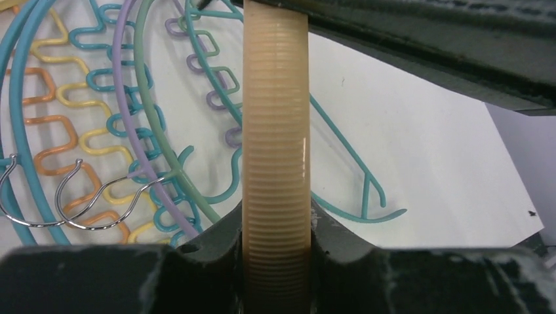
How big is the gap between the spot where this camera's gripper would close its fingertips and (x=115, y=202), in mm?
163

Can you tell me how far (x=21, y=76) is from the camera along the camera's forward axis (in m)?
0.221

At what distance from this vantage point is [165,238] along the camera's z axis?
0.244 meters

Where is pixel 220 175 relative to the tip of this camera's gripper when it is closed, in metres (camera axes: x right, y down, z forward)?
(-0.060, -0.001, 0.137)

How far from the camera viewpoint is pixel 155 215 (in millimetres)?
243

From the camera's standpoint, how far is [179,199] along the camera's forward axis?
0.844 feet

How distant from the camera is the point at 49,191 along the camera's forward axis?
0.719ft

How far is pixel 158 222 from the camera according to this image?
244mm

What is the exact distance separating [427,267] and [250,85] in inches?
2.74

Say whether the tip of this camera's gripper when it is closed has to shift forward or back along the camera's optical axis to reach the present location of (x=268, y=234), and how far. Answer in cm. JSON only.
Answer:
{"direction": "back", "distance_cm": 6.1}

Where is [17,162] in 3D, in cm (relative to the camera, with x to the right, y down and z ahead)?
(-18.9, 0.3, 20.0)

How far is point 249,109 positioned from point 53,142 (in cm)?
23.0

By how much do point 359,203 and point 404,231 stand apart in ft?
0.252

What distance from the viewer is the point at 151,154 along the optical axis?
0.849 feet

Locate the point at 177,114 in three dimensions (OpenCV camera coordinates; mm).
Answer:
(-107, -45, 288)

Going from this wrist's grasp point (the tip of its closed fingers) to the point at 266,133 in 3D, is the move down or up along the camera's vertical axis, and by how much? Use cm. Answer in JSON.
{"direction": "up", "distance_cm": 2.6}

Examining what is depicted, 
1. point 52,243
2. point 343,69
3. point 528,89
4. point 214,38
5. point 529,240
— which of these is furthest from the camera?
point 529,240

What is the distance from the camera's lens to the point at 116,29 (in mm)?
263

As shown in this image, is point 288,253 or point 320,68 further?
point 320,68

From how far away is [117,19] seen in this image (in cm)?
28.7

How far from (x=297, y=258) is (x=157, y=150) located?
0.704ft

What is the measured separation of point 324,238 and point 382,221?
0.977 feet

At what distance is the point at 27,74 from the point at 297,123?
27.4 centimetres

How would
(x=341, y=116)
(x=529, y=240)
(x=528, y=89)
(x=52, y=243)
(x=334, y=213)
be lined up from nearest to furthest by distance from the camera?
(x=528, y=89)
(x=334, y=213)
(x=52, y=243)
(x=341, y=116)
(x=529, y=240)

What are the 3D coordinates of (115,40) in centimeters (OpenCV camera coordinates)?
(-15.4, -10.8, 25.8)

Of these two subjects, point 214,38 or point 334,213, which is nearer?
point 334,213
